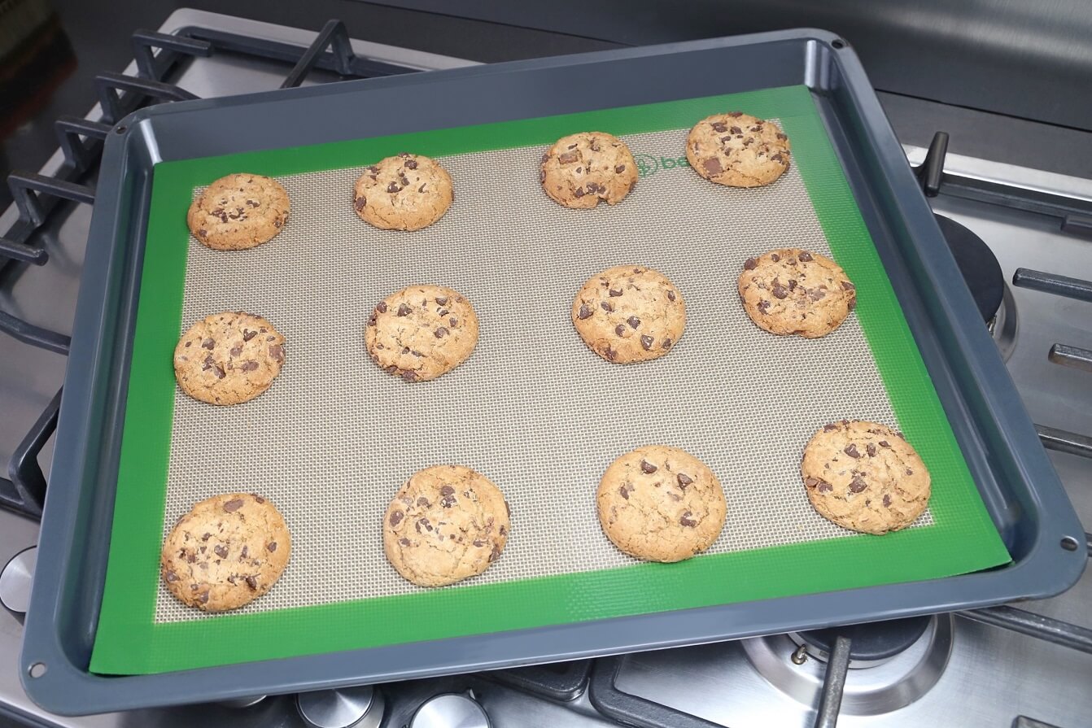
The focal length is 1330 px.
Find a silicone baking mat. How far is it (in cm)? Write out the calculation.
Position in the image: (517, 394)
Edge pixels: (124, 440), (917, 355)
Size in pixels = √((917 − 124)² + (440 − 355)²) = 798 px
Physical size ≈ 41.7 cm
Distance from the camera = focal length × physical size ÷ size in pixels = 1330 × 41.7 ÷ 798 = 69.5 cm
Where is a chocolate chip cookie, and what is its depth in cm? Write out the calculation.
Position in the image: (225, 552)
Edge pixels: (166, 586), (283, 519)
Size in pixels = √((283 − 166)² + (586 − 519)²) = 135 px
Physical size ≈ 6.5 cm
Distance from the camera = focal length × physical size ÷ size in pixels = 1330 × 6.5 ÷ 135 = 64.0 cm
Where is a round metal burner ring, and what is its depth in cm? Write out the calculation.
Position in the image: (862, 677)
Edge pixels: (758, 671), (945, 664)
Size in pixels = √((945 − 758)² + (671 − 664)²) = 187 px
Physical size ≈ 8.7 cm
Distance from the camera = focal length × physical size ÷ size in pixels = 1330 × 8.7 ÷ 187 = 61.9 cm
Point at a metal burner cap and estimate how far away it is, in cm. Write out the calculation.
Position in the image: (871, 638)
Edge pixels: (804, 641), (924, 633)
Size in pixels = √((924 − 804)² + (641 − 633)²) = 120 px
Physical size ≈ 5.5 cm
Distance from the camera = focal length × physical size ÷ size in pixels = 1330 × 5.5 ÷ 120 = 61.0 cm
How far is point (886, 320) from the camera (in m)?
0.71
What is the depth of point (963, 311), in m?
0.68
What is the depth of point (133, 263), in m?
0.75
